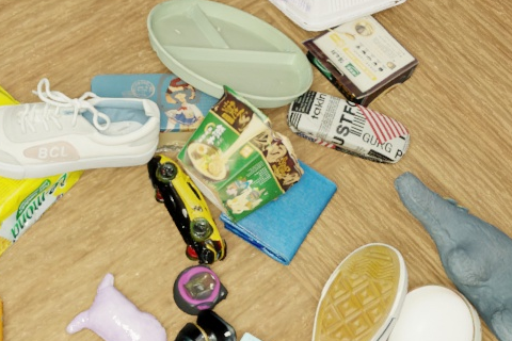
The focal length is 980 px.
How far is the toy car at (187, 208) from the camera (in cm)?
117.9
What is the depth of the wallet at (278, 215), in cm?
122.0
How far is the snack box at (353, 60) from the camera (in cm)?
133.0
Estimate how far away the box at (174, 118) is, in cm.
124.5
